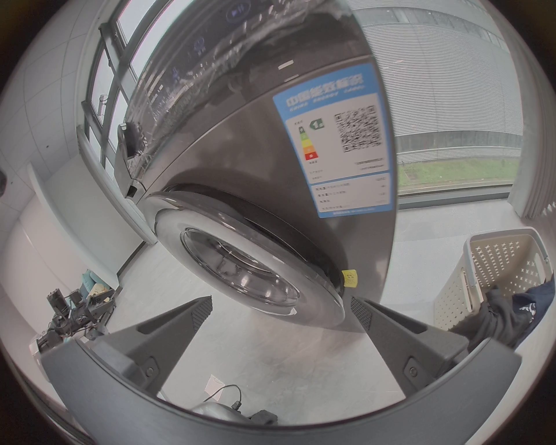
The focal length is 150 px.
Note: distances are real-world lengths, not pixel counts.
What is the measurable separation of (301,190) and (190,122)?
0.391 feet

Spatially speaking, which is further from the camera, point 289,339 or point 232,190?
point 289,339

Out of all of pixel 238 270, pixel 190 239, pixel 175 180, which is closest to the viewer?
pixel 175 180

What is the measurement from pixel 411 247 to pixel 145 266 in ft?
10.236

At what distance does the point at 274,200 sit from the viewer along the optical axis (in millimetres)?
147

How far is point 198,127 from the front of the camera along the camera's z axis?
0.367ft

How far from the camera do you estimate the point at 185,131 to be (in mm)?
119

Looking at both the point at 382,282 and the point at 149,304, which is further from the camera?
the point at 149,304

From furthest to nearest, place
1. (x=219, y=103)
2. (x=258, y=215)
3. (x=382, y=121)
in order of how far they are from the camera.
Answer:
(x=258, y=215), (x=219, y=103), (x=382, y=121)

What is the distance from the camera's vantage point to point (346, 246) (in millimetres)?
158

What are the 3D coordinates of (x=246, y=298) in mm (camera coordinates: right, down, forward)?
(-103, 244, 444)

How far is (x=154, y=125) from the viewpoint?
0.115 metres

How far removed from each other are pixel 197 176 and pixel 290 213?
0.377ft

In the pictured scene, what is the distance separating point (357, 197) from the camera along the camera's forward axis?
114mm

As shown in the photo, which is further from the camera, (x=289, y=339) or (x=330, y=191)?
(x=289, y=339)

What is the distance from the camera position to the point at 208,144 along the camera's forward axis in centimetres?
12.3

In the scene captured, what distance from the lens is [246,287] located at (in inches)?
17.79

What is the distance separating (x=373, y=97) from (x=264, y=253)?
14.3 centimetres

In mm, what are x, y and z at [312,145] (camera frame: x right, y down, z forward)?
(24, -55, 98)

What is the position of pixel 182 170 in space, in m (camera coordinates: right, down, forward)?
(-0.117, -0.064, 0.160)

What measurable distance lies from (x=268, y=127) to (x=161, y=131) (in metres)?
0.122

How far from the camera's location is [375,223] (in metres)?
0.124

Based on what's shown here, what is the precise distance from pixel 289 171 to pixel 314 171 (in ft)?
0.069
